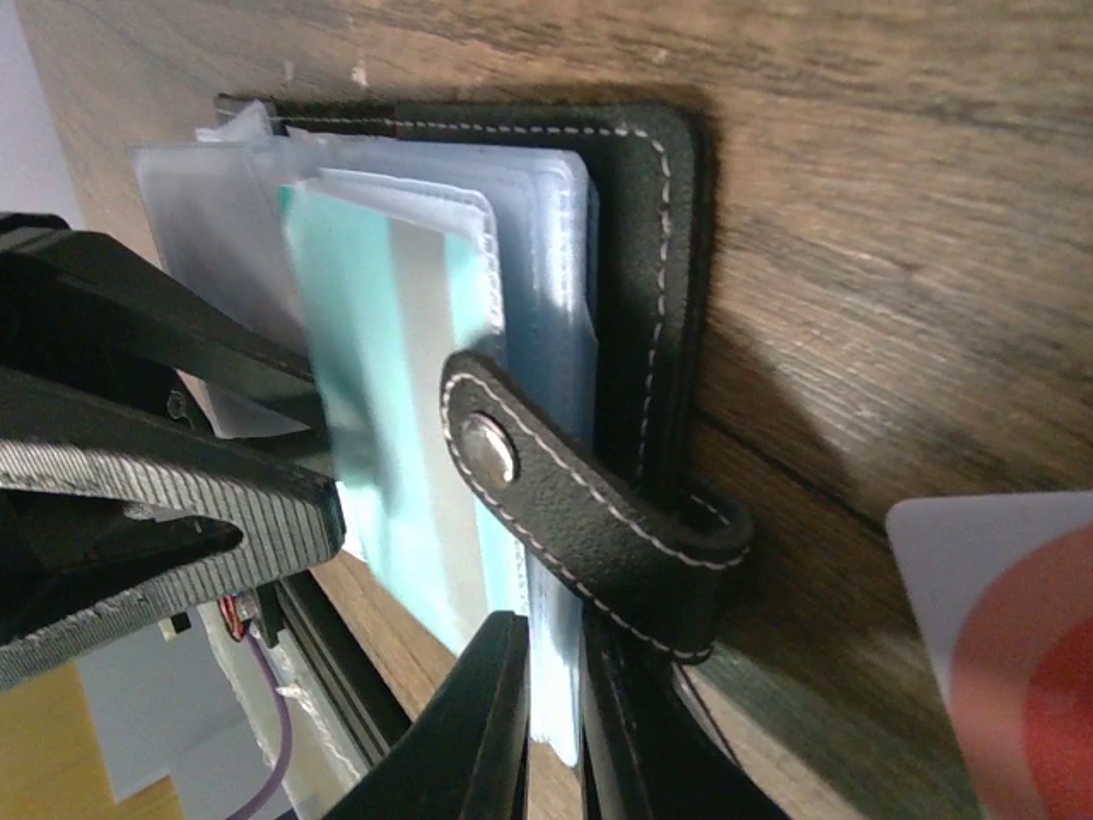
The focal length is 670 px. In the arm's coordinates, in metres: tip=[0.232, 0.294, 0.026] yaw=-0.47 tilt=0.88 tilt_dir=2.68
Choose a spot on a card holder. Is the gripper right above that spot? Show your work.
Card holder: pixel (675, 222)
Spot straight below the gripper: (579, 635)
Gap right in the image ≈ 0.008 m
Gap up in the image ≈ 0.060 m
Image right, in the arm's axes = (cos(yaw), sin(yaw)) = (cos(-0.47), sin(-0.47)) = (0.892, -0.453)
Image up, in the arm's axes = (-sin(yaw), cos(yaw)) = (0.453, 0.892)
Move = gap right × image right + gap up × image up = 0.008 × (0.892, -0.453) + 0.060 × (0.453, 0.892) = (0.034, 0.050) m
Goal = tip + move = (0.232, 0.294) + (0.034, 0.050) = (0.266, 0.344) m
Length of the move = √(0.034² + 0.050²) = 0.060 m
Lined up (within 0.02 m)? 0.060 ≥ 0.02, so no
